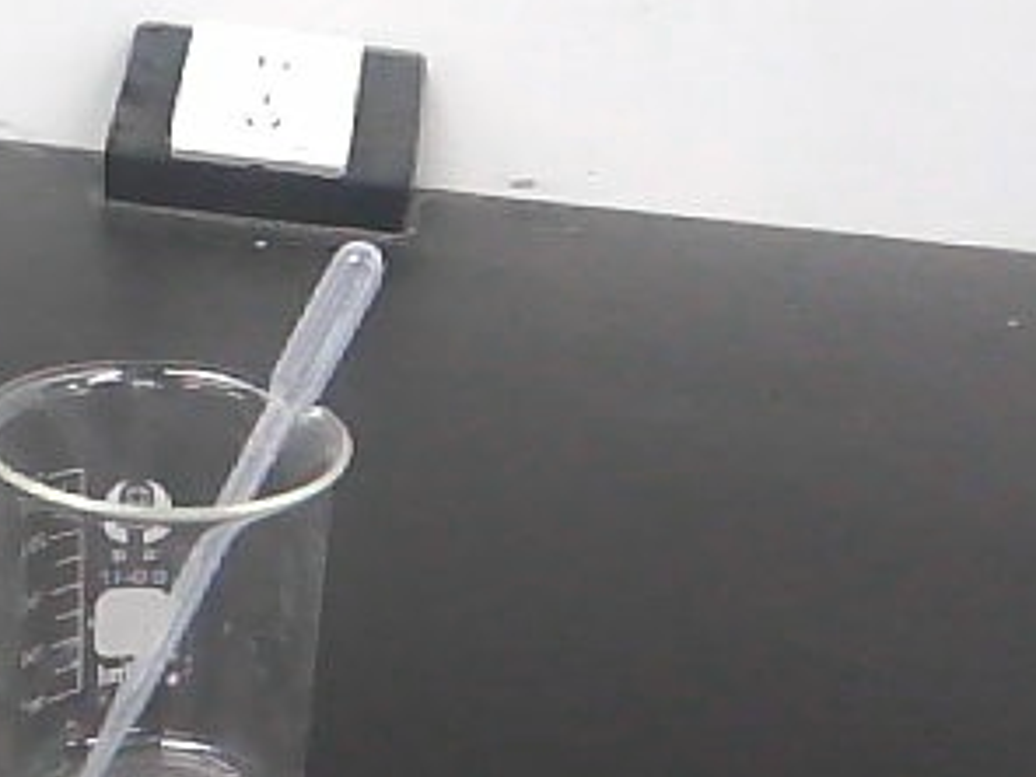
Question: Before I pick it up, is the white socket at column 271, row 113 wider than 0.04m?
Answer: yep

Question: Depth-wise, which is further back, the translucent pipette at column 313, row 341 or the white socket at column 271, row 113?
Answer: the white socket

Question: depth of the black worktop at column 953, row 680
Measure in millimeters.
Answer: 489mm

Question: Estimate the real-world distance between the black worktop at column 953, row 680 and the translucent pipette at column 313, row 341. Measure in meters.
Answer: 0.22m

